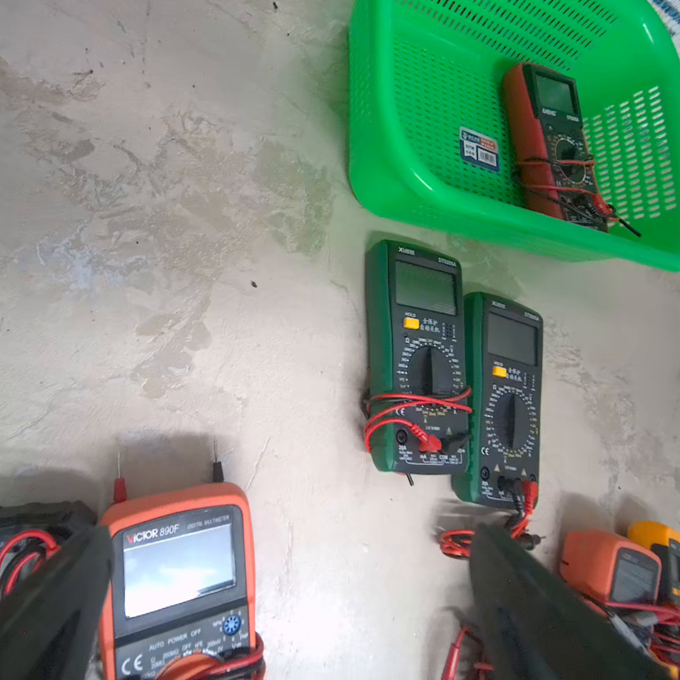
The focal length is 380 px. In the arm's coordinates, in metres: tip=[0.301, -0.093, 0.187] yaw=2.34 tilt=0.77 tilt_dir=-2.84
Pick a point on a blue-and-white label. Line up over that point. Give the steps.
Blue-and-white label: at (479, 150)
Going straight down, the gripper lands at: (191, 466)
Gap right in the image ≈ 0.267 m
Gap up in the image ≈ 0.277 m
Image right, in the arm's axes = (cos(yaw), sin(yaw)) = (cos(2.34), sin(2.34)) = (-0.696, 0.718)
Image up, in the arm's axes = (-sin(yaw), cos(yaw)) = (-0.718, -0.696)
Move = gap right * image right + gap up * image up = 0.267 * (-0.696, 0.718) + 0.277 * (-0.718, -0.696) = (-0.385, -0.001) m
Target = tip + move = (0.301, -0.093) + (-0.385, -0.001) = (-0.084, -0.094) m
Distance to move = sqrt((-0.385)^2 + (-0.001)^2) = 0.385 m
Lined up to begin with (within 0.02 m)? 0.385 >= 0.02, so no
